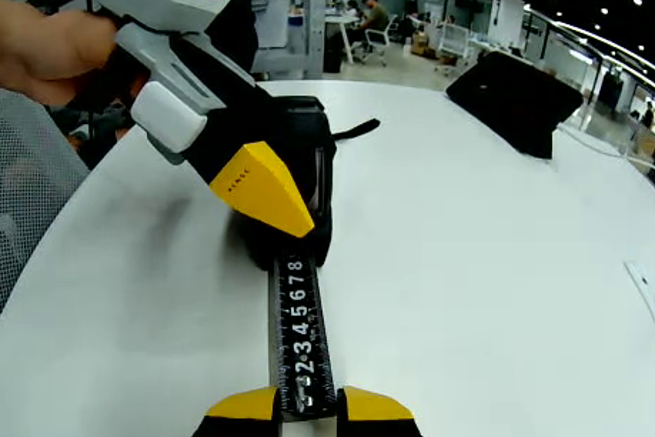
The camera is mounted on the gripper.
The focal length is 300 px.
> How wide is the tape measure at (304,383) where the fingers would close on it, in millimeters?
22
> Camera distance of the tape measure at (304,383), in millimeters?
112
